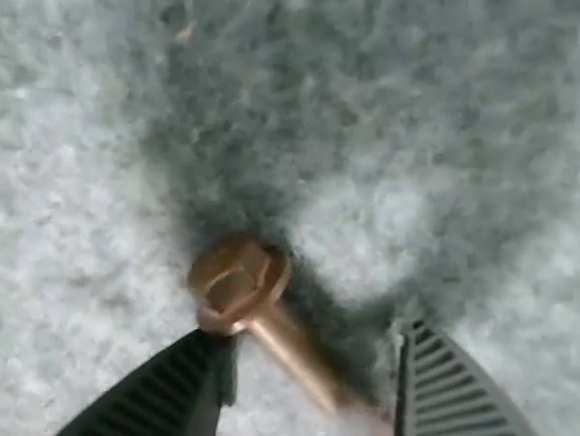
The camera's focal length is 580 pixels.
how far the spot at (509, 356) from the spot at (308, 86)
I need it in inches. 2.6
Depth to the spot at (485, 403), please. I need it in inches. 3.8
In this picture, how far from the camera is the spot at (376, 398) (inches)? 4.7
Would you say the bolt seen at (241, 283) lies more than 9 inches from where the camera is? nope
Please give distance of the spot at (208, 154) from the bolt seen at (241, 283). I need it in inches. 0.9
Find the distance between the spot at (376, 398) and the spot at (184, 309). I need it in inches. 1.7
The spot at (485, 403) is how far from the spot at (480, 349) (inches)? 0.8
